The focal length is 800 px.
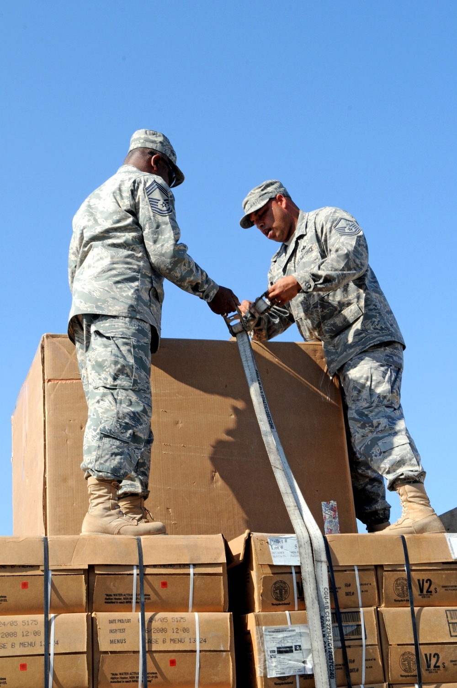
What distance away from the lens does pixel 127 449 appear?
3281 millimetres

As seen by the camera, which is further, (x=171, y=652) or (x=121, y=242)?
(x=121, y=242)

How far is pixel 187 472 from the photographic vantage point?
13.0ft

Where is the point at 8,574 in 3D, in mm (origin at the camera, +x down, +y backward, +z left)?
(797, -2758, 760)

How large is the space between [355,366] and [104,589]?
69.8 inches

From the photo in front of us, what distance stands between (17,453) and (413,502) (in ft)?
8.02

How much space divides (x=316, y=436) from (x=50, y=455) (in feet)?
4.53

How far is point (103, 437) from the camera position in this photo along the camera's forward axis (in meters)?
3.24

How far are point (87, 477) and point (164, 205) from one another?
51.6 inches

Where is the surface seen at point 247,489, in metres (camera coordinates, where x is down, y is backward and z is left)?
(0.74, -4.03, -0.10)

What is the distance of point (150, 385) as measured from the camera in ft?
11.4

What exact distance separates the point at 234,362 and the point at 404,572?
4.95 feet

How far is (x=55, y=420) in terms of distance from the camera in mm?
3900

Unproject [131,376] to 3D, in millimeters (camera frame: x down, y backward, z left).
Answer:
(139, -3393, 413)

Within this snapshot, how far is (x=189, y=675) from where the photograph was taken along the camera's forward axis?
2.80 meters

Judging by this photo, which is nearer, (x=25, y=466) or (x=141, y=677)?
(x=141, y=677)

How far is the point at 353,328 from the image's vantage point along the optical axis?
407 centimetres

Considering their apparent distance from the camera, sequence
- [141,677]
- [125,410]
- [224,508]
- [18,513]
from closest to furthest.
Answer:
1. [141,677]
2. [125,410]
3. [224,508]
4. [18,513]

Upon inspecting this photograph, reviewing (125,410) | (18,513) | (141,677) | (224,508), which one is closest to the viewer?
(141,677)

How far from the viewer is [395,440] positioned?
145 inches

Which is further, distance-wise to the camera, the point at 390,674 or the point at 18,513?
the point at 18,513

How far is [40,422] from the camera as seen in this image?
3973mm

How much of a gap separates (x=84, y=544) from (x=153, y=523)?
388mm
